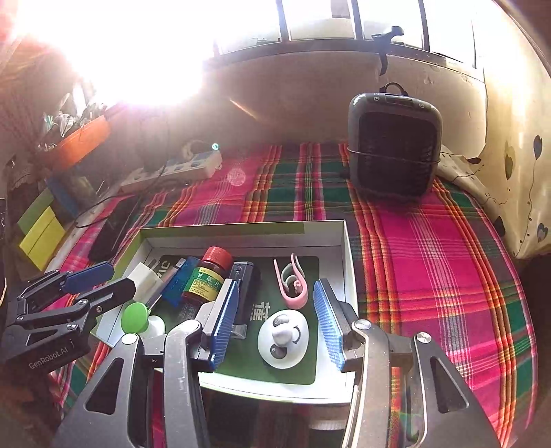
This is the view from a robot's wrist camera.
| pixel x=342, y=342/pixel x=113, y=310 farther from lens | pixel x=113, y=310 |
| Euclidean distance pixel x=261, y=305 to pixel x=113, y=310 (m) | 0.171 |
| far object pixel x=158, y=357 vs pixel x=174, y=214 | pixel x=174, y=214 |
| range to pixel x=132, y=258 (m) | 0.216 |
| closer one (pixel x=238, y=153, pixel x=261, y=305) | pixel x=261, y=305 |
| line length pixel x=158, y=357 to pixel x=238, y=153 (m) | 0.426 |
